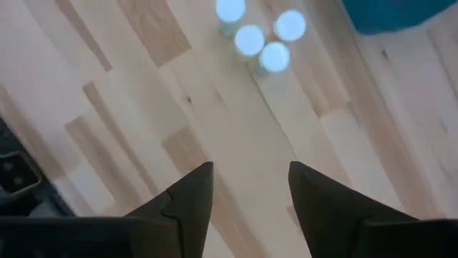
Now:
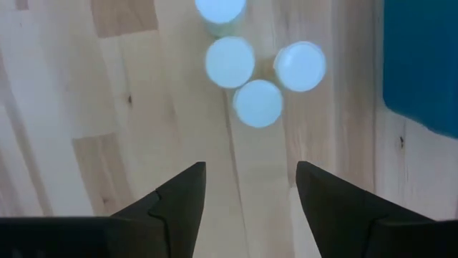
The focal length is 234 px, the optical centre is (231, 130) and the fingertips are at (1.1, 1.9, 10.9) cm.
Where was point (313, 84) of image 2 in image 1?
[302, 31]
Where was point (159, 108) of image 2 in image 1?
[209, 97]
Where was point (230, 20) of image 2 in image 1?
[240, 16]
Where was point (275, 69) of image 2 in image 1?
[276, 33]
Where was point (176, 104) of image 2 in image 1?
[219, 90]
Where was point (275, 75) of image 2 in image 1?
[277, 36]
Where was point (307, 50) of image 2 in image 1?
[289, 15]
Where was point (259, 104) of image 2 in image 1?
[275, 56]
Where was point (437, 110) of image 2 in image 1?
[387, 15]
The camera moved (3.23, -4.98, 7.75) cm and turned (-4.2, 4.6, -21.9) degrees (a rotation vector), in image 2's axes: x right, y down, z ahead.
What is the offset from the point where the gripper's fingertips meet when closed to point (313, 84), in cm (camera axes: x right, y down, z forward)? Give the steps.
Same point in image 1: (302, 31)
Lens distortion: small
Without the rotation = (302, 31) rotated by (4.2, -4.6, 21.9) degrees = (319, 44)
Shift in y = 44 - 84 = -40 px
Pixels from centre = 44 - 130 = -86 px
Depth = (focal length * move down - pixels from centre * move ahead) / shift = (234 * (-4.98) - (-86) * 7.75) / (-40) = (-1165.32 - (-666.5)) / (-40) = -498.82 / (-40) = 12.5 cm
Right of the camera = (x - centre x) * depth / focal length = (313 - 231) * 12.5 / 234 = 4.4 cm
Down from the camera = (y - centre y) * depth / focal length = (84 - 130) * 12.5 / 234 = -2.5 cm
Offset = (right, down, depth) - fingertips = (4.4, -2.5, 12.5) - (1.1, 1.9, 10.9) = (3.3, -4.4, 1.6) cm
Would the fingertips close on that exact spot? no
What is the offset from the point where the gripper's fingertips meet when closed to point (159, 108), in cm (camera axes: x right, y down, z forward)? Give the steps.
Same point in image 1: (209, 97)
Lens distortion: small
Without the rotation = (209, 97) rotated by (4.2, -4.6, 21.9) degrees = (207, 70)
Shift in x = 207 - 159 = 48 px
Pixels from centre = 207 - 231 = -24 px
Depth = (focal length * move right - pixels from centre * move ahead) / shift = (234 * 3.23 - (-24) * 7.75) / 48 = (755.82 - (-186)) / 48 = 941.82 / 48 = 19.6 cm
Right of the camera = (x - centre x) * depth / focal length = (159 - 231) * 19.6 / 234 = -6.0 cm
Down from the camera = (y - centre y) * depth / focal length = (108 - 130) * 19.6 / 234 = -1.8 cm
Offset = (right, down, depth) - fingertips = (-6.0, -1.8, 19.6) - (1.1, 1.9, 10.9) = (-7.1, -3.7, 8.7) cm
Would the fingertips close on that exact spot? no
